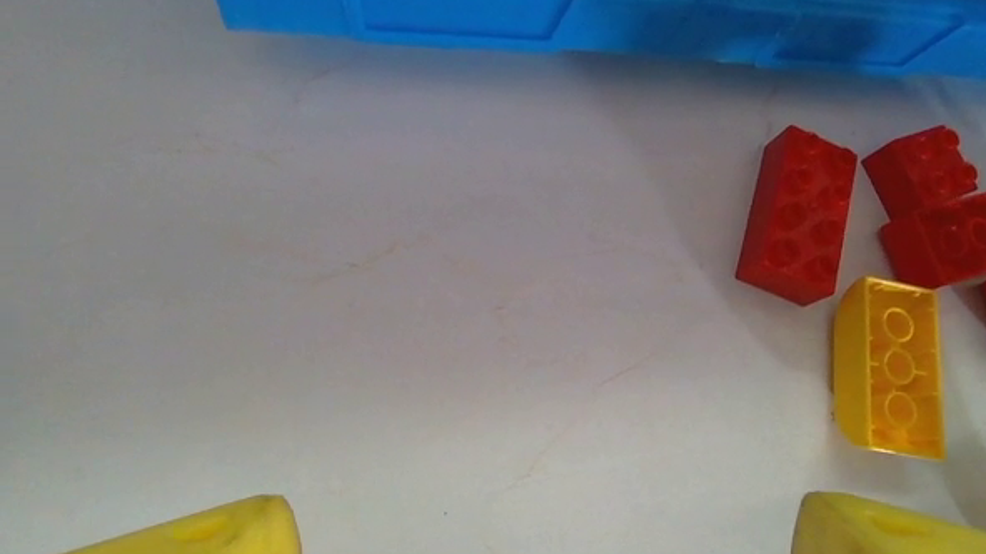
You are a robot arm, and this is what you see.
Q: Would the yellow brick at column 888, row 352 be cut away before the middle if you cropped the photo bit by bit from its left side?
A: no
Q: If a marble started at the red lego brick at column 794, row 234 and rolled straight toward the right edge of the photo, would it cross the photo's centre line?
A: no
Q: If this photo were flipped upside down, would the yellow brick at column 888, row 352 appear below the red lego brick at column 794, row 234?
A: no
